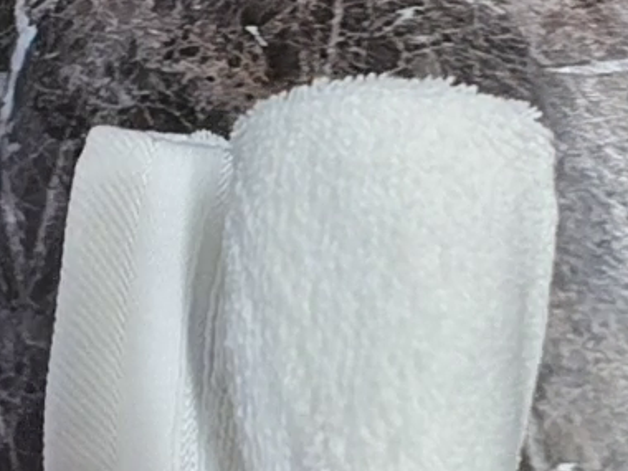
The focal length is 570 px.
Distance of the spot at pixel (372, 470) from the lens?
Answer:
2.5 in.
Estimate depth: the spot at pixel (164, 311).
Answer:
4.2 in.
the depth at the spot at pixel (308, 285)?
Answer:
2.7 in.
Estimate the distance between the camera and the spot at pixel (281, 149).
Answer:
2.8 in.
